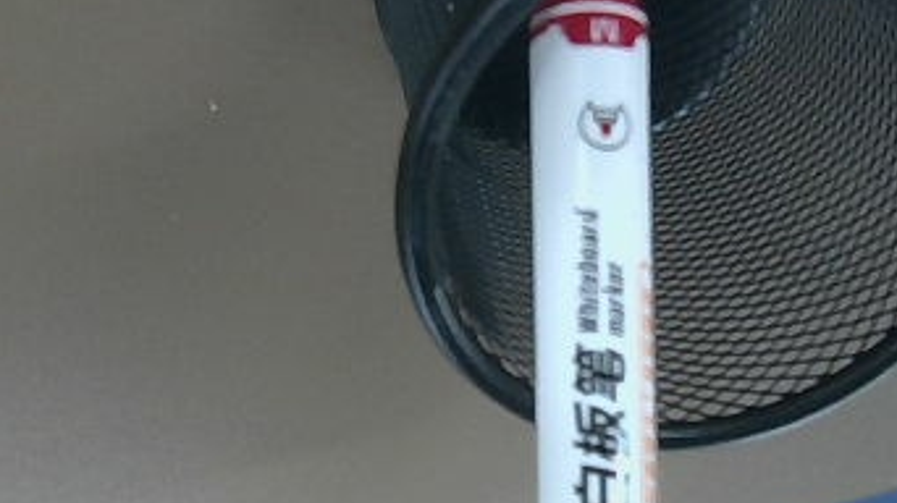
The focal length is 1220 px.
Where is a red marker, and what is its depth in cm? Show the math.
Position in the image: (591, 187)
Edges: (539, 478), (654, 476)
Span in the image = √((654 − 539)² + (478 − 476)²) = 115 px
Actual span ≈ 1.4 cm
Depth = focal length × actual span ÷ span in the image = 1220 × 1.4 ÷ 115 = 14.9 cm
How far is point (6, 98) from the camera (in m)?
0.256
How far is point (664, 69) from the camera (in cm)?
27.3
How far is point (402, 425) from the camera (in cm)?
32.5
